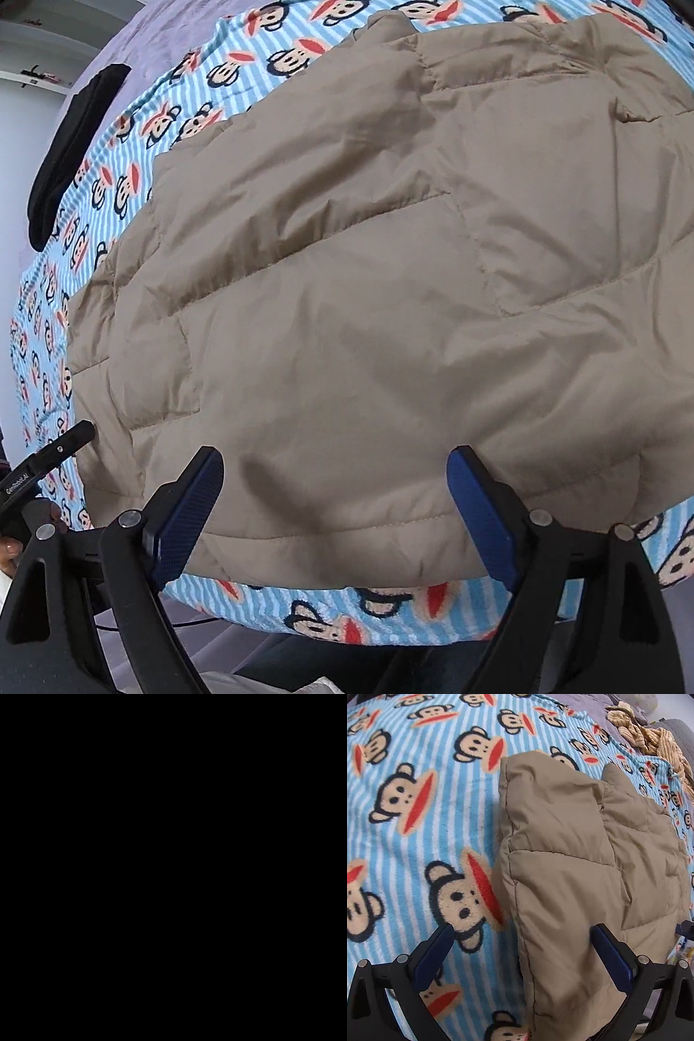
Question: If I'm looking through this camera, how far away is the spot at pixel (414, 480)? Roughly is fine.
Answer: approximately 0.11 m

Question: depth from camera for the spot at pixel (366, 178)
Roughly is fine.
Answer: approximately 0.13 m

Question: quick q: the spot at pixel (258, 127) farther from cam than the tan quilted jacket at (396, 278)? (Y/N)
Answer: Y

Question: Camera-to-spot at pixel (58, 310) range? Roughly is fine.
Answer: approximately 0.43 m

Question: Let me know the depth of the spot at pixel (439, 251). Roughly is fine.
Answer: approximately 0.12 m

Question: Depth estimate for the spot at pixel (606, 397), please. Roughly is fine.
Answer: approximately 0.09 m

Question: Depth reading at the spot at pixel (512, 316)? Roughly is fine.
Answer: approximately 0.10 m

